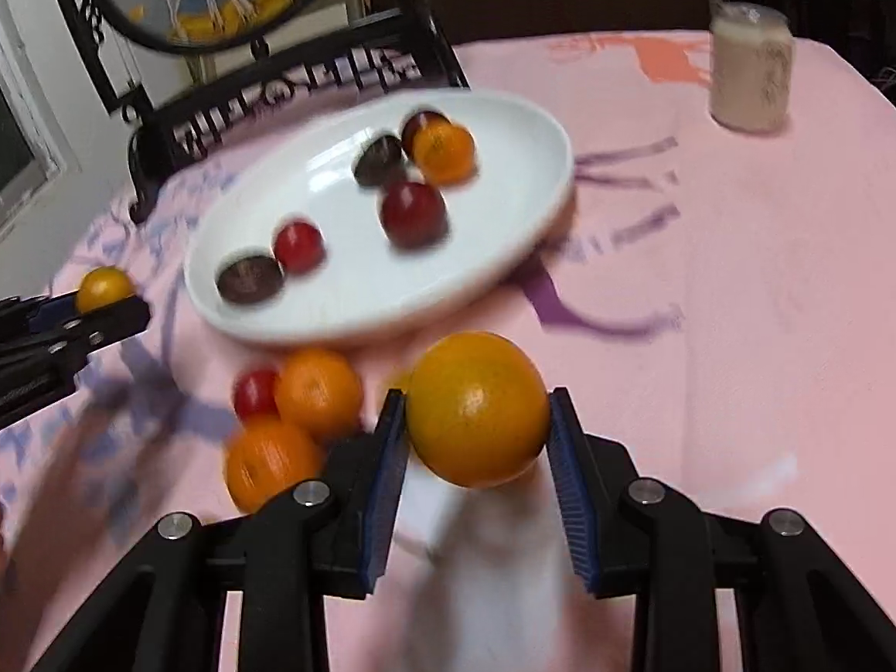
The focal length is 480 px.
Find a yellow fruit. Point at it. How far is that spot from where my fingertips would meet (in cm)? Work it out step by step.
Where the fingertips would meet: at (485, 414), depth ≈ 12.9 cm
Yellow fruit: at (477, 400), depth ≈ 10.4 cm
Ahead = object depth − fingertip depth = 10.4 − 12.9 = -2.5 cm
Right of the fingertips ≈ -0.2 cm
Down from the fingertips ≈ -1.0 cm
Distance = √(ahead² + right² + down²) = √((-2.5)² + (-0.2)² + (-1.0)²) = 2.7 cm
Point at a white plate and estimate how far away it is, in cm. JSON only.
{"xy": [369, 288], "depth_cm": 25.4}
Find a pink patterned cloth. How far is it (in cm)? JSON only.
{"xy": [803, 319], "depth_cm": 18.5}
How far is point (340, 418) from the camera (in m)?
0.188
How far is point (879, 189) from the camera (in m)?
0.229
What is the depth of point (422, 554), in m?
0.155
